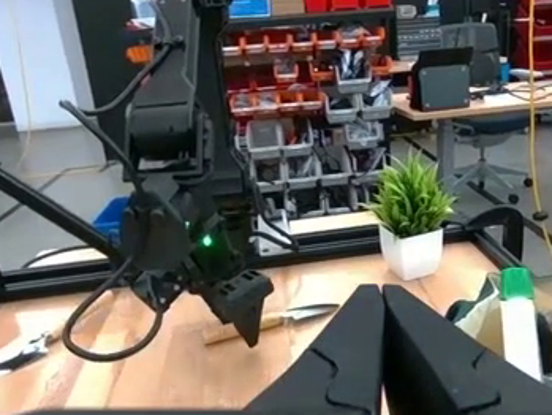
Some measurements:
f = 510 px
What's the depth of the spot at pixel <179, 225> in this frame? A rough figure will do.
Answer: 46 cm
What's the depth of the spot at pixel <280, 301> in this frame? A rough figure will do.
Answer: 68 cm
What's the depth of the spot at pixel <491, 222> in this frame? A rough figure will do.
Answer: 78 cm
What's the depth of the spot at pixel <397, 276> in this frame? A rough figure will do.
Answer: 70 cm
